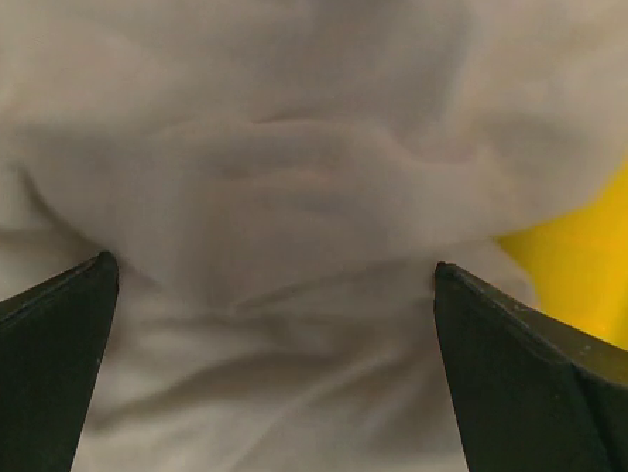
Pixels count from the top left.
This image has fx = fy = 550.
Which is the far one, the surface at (68, 74) or the surface at (538, 372)? the surface at (68, 74)
Depth reading at the surface at (281, 158)? Roughly is fine. Say it as you would aloud. fourteen centimetres
Tell me how far into the scene the surface at (158, 421) sits, measured from the camera. Roughly is fine. Say it as you would aloud. sixteen centimetres
For my depth test, please say which of the surface at (518, 444) and the surface at (469, 33) is the farther object. the surface at (469, 33)
The surface at (74, 129) — depth? Roughly is fine. Say it as you would aloud. thirteen centimetres
